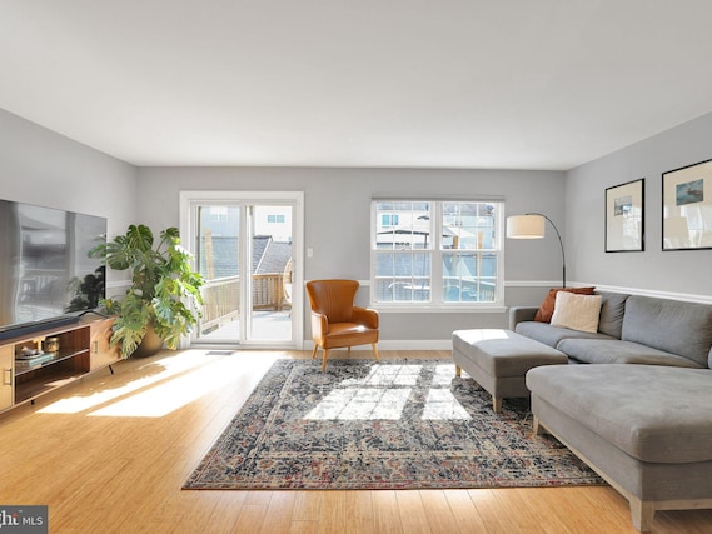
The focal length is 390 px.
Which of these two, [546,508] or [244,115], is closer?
[546,508]

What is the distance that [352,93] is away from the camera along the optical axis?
9.19 ft

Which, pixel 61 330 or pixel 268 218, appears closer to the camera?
pixel 61 330

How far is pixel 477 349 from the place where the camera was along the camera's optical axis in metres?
3.27

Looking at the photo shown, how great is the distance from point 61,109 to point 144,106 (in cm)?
69

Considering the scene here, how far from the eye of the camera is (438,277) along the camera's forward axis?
5121 mm

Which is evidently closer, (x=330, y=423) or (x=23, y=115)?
(x=330, y=423)

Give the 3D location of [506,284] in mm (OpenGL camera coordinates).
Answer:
(1995, -232, -5139)

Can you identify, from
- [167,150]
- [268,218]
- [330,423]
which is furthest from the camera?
[268,218]

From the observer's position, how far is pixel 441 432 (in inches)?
104

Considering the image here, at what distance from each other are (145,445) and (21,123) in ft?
9.57

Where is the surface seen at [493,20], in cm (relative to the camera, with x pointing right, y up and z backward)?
(69, 124, -195)

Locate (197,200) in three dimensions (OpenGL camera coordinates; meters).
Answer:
(-2.07, 0.87, -5.12)

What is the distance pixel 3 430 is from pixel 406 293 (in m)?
3.99

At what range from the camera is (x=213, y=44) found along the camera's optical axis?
219cm

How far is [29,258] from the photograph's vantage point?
3.11 meters

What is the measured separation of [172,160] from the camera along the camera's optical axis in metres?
4.76

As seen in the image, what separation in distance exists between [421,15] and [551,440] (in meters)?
2.63

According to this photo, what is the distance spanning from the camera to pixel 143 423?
2818 millimetres

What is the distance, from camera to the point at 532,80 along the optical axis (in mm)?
2592

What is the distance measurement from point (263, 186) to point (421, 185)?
6.70ft

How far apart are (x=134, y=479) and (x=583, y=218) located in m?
5.12

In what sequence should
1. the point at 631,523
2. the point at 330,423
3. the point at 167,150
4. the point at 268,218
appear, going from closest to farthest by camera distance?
the point at 631,523, the point at 330,423, the point at 167,150, the point at 268,218
